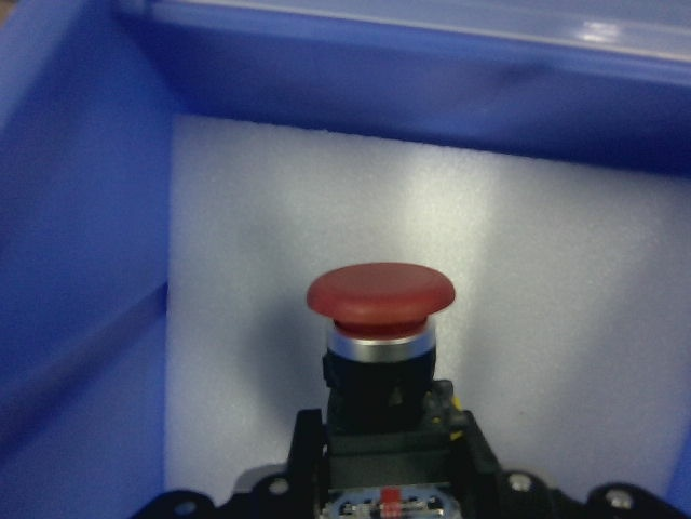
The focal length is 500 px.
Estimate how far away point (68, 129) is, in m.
0.099
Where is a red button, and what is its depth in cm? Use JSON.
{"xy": [373, 300], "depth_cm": 13.1}
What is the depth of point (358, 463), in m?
0.129
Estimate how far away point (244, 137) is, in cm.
14.9
